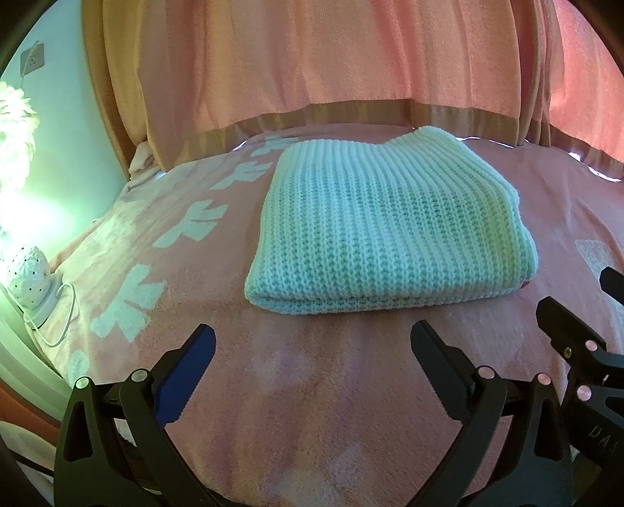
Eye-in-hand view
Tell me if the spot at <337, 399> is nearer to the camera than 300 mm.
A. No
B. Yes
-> B
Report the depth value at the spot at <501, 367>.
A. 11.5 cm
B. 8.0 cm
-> A
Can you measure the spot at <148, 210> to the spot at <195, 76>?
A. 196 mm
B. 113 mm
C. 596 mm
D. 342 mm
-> D
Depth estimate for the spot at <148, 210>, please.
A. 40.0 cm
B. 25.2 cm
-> A
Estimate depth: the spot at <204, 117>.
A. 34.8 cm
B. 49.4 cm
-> B
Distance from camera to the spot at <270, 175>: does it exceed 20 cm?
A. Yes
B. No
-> A
